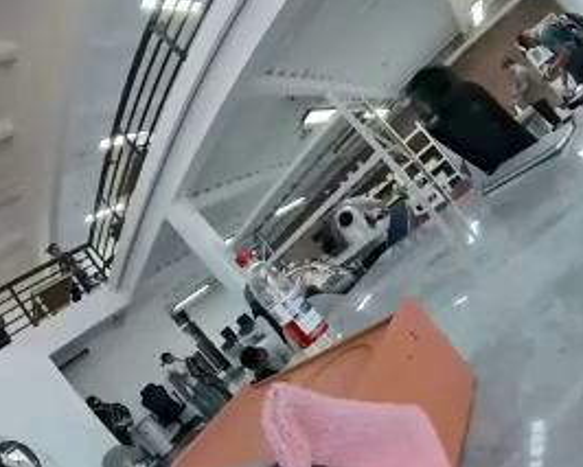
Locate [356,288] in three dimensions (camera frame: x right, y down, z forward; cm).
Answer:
(18.3, 15.1, 91.5)

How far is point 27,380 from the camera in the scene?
2.593 m

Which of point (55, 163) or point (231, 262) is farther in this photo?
point (55, 163)

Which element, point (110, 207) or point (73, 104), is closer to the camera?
point (73, 104)

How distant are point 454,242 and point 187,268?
17.491 ft

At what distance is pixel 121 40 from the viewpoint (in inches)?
129.49

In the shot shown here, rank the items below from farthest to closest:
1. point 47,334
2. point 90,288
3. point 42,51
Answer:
point 90,288 > point 47,334 > point 42,51

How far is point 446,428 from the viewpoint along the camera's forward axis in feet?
0.518

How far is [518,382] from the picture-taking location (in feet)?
0.553

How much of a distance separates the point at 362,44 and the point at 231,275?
126.65 inches

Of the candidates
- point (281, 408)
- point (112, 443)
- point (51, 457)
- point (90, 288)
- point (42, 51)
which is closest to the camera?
point (281, 408)

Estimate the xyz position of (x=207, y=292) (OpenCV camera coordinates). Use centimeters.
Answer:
(-145.1, 98.3, 552.1)

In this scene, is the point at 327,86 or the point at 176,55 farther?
the point at 327,86

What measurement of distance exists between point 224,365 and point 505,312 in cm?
564.1

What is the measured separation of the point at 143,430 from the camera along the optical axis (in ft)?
13.533

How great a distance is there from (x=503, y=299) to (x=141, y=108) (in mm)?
4100

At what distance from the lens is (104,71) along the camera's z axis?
3.471m

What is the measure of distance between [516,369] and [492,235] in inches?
12.42

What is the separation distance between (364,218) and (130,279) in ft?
11.774

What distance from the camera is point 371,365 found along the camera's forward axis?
16.0 centimetres

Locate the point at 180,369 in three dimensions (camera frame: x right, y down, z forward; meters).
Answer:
(-1.891, 2.228, 5.103)

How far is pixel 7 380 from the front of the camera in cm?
246.6

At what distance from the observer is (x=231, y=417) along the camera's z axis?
1.003 ft
